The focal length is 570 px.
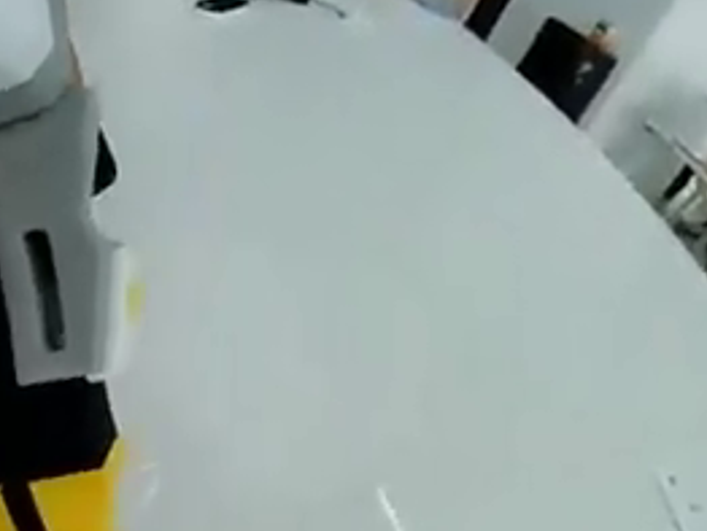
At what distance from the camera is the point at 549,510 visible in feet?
1.169

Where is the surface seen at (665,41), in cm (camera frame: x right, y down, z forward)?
(142.4, -104.1, 217.2)

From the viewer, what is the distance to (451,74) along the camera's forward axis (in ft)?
3.552

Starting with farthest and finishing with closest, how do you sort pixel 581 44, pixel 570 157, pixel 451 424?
pixel 581 44 → pixel 570 157 → pixel 451 424

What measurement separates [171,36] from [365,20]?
0.582m

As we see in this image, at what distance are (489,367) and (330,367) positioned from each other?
148mm

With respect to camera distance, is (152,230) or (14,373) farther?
(152,230)

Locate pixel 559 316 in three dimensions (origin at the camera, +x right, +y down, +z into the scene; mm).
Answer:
(214, 50, 559)

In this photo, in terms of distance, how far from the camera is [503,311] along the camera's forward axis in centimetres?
51.3

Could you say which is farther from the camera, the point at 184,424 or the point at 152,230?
the point at 152,230

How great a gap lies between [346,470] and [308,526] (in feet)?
0.151

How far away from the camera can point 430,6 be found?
1655mm

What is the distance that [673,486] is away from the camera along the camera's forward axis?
444mm

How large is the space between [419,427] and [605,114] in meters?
2.453

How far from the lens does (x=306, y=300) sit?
15.79 inches

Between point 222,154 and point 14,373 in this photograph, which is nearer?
point 14,373

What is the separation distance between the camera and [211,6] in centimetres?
77.3

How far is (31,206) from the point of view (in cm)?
10.8

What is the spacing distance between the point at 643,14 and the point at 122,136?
2.521 metres

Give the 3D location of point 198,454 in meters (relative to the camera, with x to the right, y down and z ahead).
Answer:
(-0.080, 0.098, 0.276)

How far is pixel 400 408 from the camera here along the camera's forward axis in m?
0.366

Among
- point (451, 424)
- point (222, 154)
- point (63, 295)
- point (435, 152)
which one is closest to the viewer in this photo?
point (63, 295)

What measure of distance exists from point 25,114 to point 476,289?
1.495 feet
